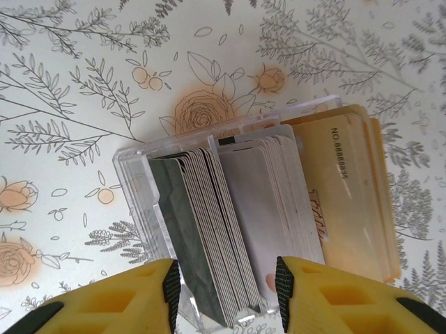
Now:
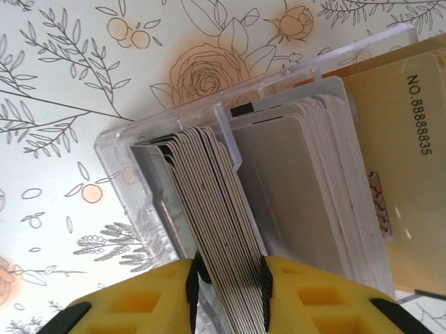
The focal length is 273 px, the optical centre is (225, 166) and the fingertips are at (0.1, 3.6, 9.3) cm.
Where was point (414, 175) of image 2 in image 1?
[339, 192]
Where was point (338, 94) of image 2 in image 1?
[289, 135]
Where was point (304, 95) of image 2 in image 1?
[267, 135]
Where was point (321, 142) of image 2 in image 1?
[276, 166]
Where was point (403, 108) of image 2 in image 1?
[330, 148]
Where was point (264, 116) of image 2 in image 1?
[240, 146]
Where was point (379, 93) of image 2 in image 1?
[315, 137]
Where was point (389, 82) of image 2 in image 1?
[322, 130]
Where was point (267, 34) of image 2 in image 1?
[249, 86]
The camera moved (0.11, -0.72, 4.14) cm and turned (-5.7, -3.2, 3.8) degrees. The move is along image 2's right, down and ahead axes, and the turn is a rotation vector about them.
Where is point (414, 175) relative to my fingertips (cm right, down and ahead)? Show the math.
Match in image 1: (339, 192)
Lens distortion: small
Without the rotation = (339, 192) rotated by (5.7, 3.2, -3.8) degrees = (358, 157)
Disparity in x = 358 - 414 = -56 px
Pixels from centre = 358 - 225 = 133 px
Depth = (focal length * move right - pixels from centre * move ahead) / disparity = (273 * 0.11 - 133 * 4.14) / (-56) = (30.03 - 550.62) / (-56) = -520.59 / (-56) = 9.3 cm
Right of the camera ≈ 6.6 cm
Down from the camera ≈ 0.3 cm
Offset = (right, down, depth) - fingertips = (6.6, 0.3, 9.3) - (0.1, 3.6, 9.3) = (6.5, -3.3, 0.0) cm
Between the fingers? no
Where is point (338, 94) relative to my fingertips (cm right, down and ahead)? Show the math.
Match in image 1: (289, 135)
Lens distortion: small
Without the rotation = (289, 135) rotated by (5.7, 3.2, -3.8) degrees = (303, 102)
Disparity in x = 303 - 338 = -35 px
Pixels from centre = 303 - 225 = 78 px
Depth = (focal length * move right - pixels from centre * move ahead) / disparity = (273 * 0.11 - 78 * 4.14) / (-35) = (30.03 - 322.92) / (-35) = -292.89 / (-35) = 8.4 cm
Right of the camera = (x - centre x) * depth / focal length = (338 - 225) * 8.4 / 273 = 3.5 cm
Down from the camera = (y - centre y) * depth / focal length = (94 - 166) * 8.4 / 273 = -2.2 cm
Offset = (right, down, depth) - fingertips = (3.5, -2.2, 8.4) - (0.1, 3.6, 9.3) = (3.4, -5.8, -0.9) cm
Between the fingers? no
